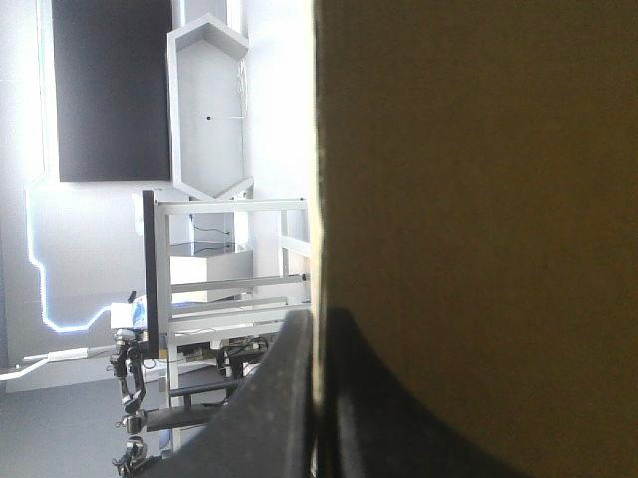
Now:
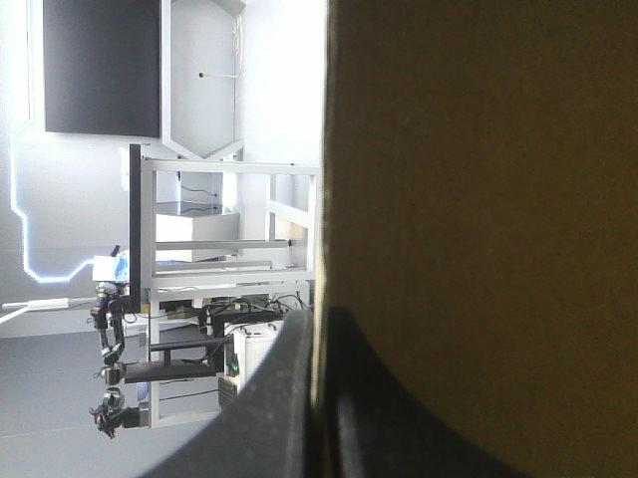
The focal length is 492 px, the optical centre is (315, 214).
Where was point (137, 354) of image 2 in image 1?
[157, 400]
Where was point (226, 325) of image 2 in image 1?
[245, 365]
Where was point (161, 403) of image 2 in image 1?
hidden
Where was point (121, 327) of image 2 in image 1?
[140, 373]
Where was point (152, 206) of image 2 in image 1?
[166, 249]
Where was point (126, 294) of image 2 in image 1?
[144, 339]
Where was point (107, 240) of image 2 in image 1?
[123, 286]
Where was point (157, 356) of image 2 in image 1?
[177, 401]
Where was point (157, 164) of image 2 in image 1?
[169, 208]
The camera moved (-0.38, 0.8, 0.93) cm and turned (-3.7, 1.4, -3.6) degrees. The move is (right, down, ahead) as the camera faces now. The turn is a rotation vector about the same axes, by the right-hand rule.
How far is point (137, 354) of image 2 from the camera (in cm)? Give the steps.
In image 1: (157, 400)
Lens distortion: small
Without the rotation = (157, 400) rotated by (3.7, -1.4, 3.6) degrees = (137, 355)
Disparity in y = 355 - 354 = 1 px, too small to triangulate
Estimated depth ≈ 282.8 cm
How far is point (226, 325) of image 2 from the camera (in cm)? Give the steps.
In image 1: (245, 365)
Lens distortion: small
Without the rotation = (245, 365) rotated by (3.7, -1.4, 3.6) degrees = (226, 326)
Disparity in y = 326 - 325 = 1 px, too small to triangulate
Estimated depth ≈ 252.1 cm
